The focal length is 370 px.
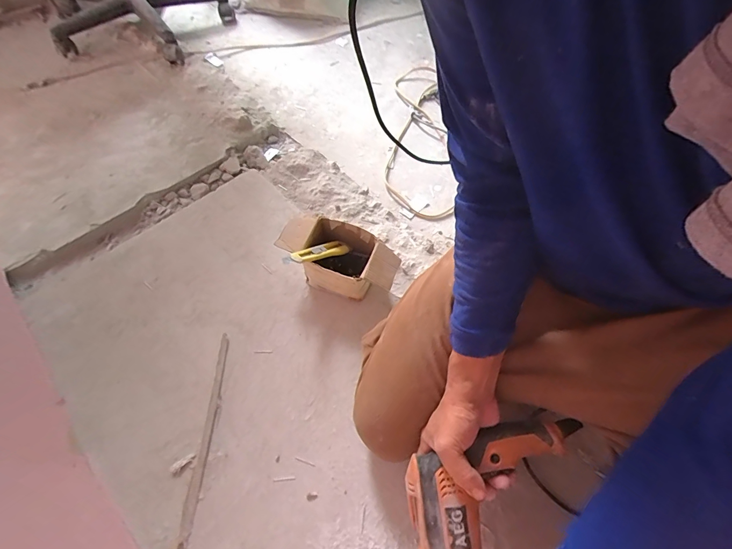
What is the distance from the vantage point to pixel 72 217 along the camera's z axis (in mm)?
826

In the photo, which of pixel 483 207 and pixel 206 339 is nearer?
pixel 483 207

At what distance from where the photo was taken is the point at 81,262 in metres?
0.796

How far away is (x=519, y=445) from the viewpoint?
0.450 meters

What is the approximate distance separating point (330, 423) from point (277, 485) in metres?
0.119

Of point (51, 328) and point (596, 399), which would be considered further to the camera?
point (51, 328)

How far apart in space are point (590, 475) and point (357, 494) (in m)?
0.364

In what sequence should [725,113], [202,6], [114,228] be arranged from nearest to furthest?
[725,113]
[114,228]
[202,6]

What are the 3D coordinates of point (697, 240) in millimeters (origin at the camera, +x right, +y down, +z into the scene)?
(158, -16, 177)

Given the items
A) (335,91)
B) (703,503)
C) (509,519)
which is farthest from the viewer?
(335,91)

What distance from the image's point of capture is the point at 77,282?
756mm

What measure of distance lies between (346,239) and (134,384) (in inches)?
18.03

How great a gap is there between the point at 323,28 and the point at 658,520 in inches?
58.90

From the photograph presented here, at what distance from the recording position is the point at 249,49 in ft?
4.049

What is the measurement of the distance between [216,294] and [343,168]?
1.433 ft

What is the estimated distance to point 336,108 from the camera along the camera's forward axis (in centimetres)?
110.4

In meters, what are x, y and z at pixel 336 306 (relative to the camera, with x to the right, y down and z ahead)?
(-0.059, 0.064, 0.741)

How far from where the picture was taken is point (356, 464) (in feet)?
1.947

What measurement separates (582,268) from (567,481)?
395 millimetres

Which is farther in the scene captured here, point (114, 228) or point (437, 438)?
point (114, 228)

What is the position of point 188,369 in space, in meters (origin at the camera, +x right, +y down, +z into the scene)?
(-0.319, 0.170, 0.668)

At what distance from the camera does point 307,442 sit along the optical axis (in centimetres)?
60.5

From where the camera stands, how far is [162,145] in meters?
0.982
